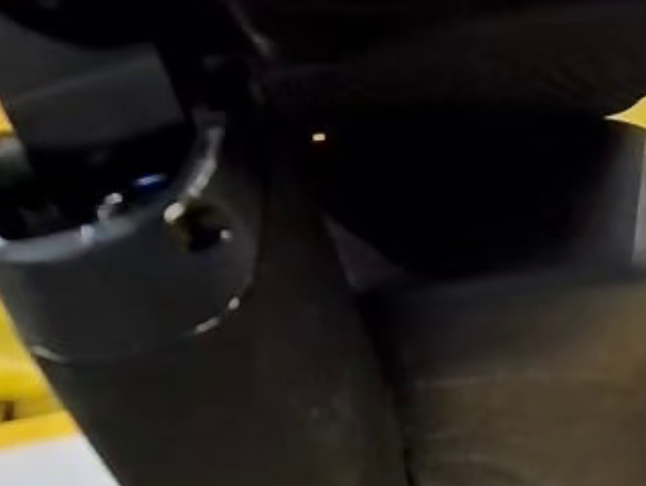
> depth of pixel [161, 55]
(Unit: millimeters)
60
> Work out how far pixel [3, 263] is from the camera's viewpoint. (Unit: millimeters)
62
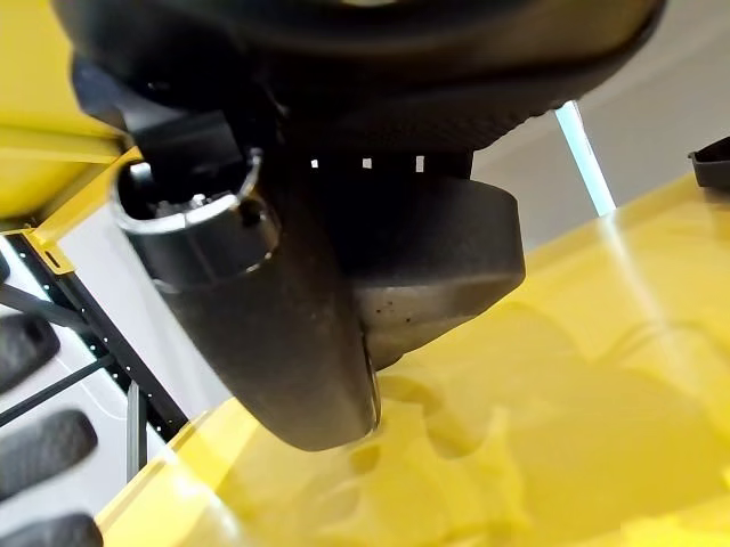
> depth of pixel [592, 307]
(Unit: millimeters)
199
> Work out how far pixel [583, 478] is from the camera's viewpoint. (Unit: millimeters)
117
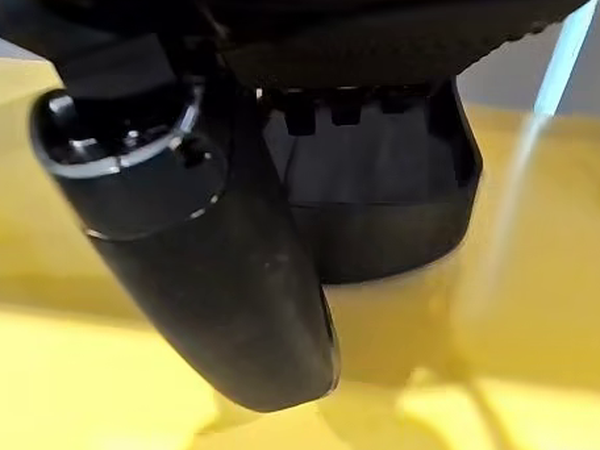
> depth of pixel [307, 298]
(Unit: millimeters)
78
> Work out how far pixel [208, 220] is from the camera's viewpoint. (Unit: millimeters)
61
